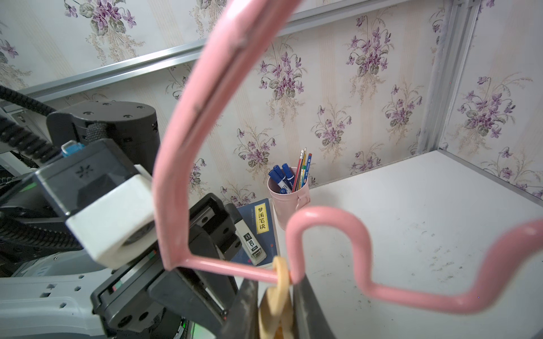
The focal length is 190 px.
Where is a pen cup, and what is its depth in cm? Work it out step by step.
Pixel: (289, 202)
Endpoints: (273, 204), (309, 194)
Span in pixels = √((309 − 273)² + (204 − 194)²) = 37 px
Actual span ≈ 8.2 cm
Distance = focal length × actual span / span in pixels = 190 × 8.2 / 37 = 42.1 cm
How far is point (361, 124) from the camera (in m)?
0.576
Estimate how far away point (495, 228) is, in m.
0.364
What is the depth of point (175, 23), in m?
0.393
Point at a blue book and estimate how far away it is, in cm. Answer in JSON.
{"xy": [264, 232], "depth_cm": 46.3}
